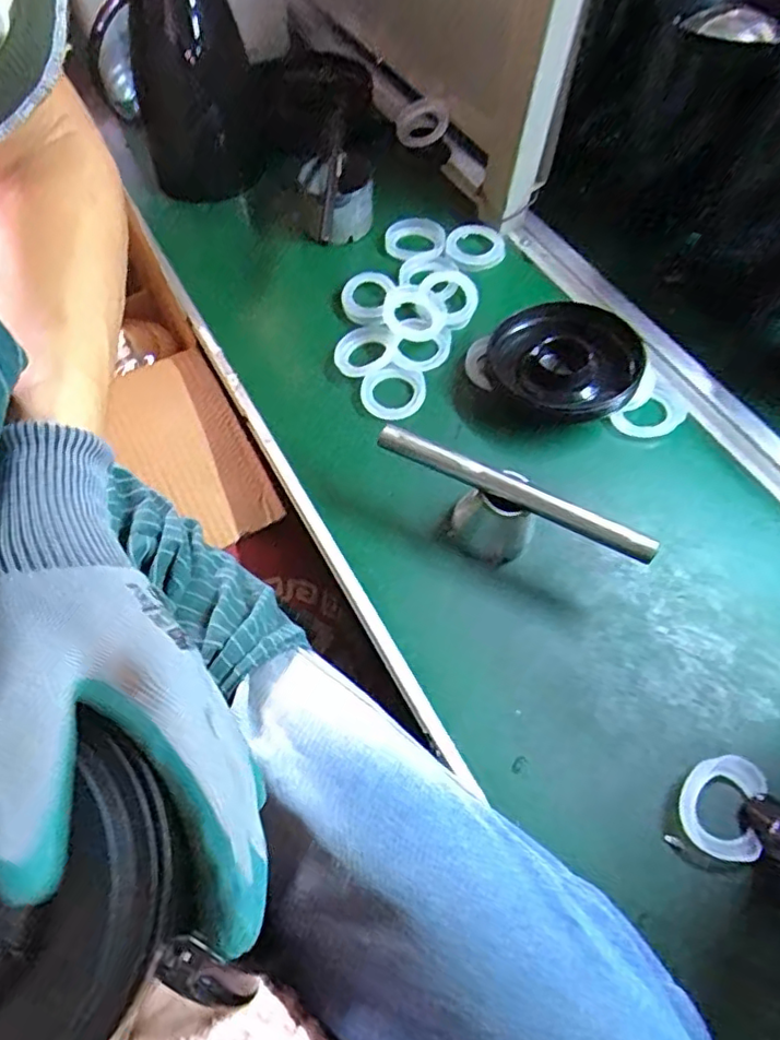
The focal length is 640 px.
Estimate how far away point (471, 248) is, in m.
0.633
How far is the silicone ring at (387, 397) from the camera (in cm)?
56.4
